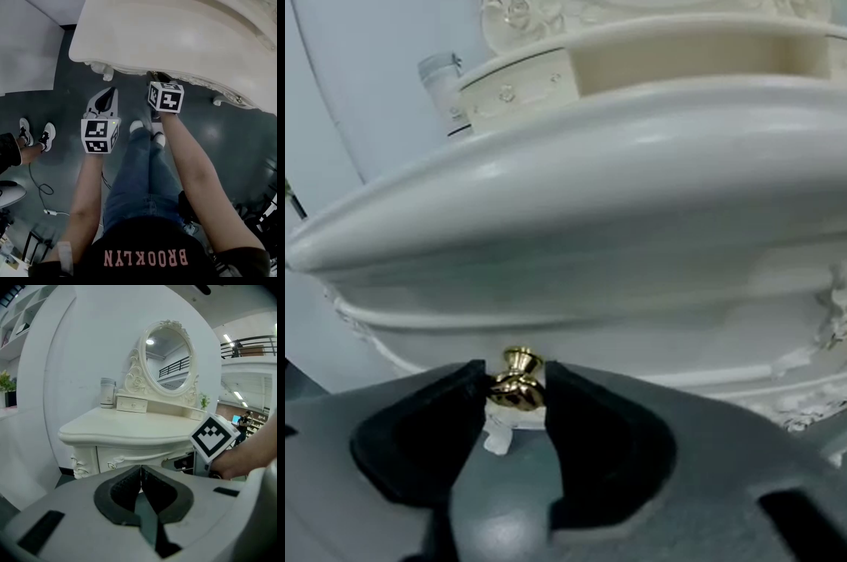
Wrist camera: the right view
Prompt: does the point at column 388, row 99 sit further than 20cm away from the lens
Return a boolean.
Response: true

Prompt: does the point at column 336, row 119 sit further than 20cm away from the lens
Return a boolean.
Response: true

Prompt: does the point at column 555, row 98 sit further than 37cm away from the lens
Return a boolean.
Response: false

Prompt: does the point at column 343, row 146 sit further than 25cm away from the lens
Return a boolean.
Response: true

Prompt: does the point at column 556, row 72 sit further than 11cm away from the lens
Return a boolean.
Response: true

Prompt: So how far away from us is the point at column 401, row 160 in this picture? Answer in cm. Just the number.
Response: 46.9

